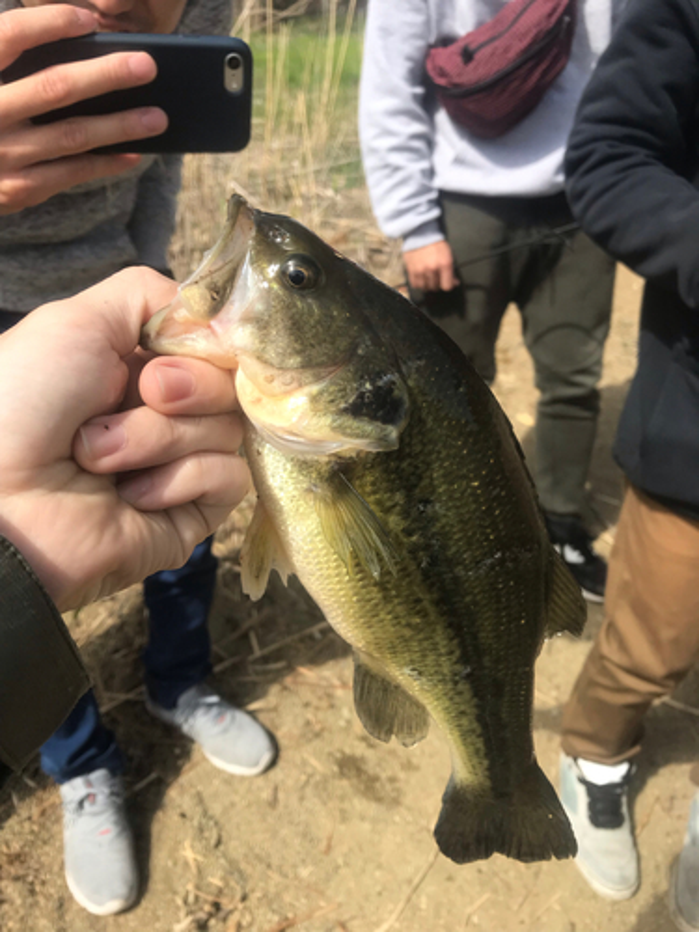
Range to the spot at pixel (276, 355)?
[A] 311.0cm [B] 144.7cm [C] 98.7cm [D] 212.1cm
C
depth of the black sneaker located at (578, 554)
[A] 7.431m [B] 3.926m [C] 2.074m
C
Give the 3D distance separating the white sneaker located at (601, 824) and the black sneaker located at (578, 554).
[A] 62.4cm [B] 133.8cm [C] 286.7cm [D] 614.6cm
A
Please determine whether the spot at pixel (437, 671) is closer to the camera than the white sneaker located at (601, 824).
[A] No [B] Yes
B
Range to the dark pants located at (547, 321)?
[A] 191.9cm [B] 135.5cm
A
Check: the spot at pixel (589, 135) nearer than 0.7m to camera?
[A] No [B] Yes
A
